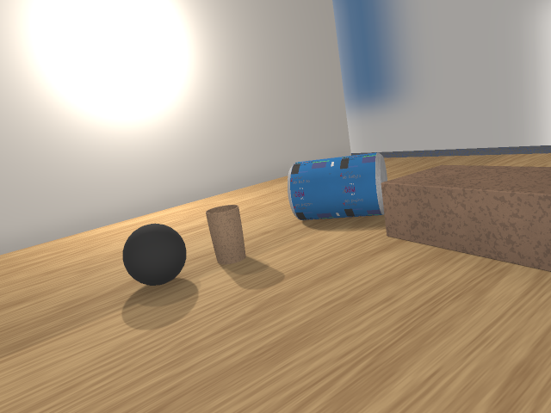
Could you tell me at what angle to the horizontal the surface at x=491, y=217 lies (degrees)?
90 degrees
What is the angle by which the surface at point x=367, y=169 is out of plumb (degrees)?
40 degrees
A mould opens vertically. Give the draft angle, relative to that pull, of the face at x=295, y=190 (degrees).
13 degrees
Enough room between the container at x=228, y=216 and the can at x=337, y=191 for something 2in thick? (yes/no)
Yes
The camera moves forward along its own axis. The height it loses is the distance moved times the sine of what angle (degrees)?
12 degrees
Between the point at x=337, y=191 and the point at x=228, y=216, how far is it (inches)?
6in
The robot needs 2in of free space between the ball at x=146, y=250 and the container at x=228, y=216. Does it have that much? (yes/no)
No
